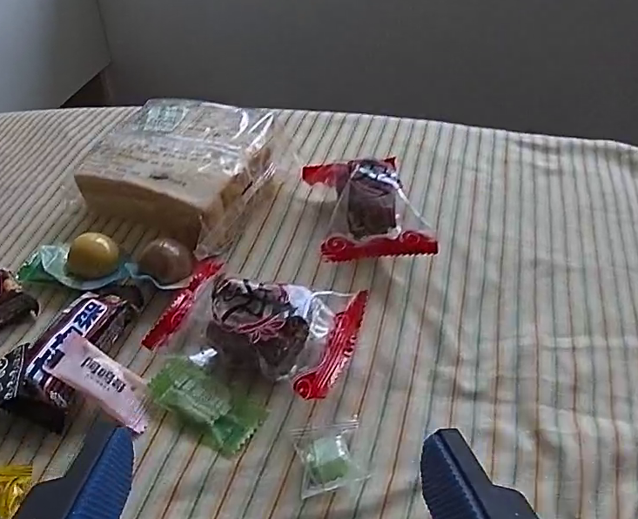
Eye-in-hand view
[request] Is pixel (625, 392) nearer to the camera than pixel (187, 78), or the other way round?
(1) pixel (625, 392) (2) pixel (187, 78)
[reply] 1
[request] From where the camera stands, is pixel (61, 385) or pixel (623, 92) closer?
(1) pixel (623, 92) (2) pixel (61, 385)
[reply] 2
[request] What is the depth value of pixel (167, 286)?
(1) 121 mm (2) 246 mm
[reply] 2
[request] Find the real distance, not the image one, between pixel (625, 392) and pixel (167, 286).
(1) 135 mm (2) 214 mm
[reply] 2
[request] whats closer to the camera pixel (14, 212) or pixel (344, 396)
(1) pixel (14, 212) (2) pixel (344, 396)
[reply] 2
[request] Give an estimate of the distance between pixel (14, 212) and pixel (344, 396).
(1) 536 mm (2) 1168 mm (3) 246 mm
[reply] 3
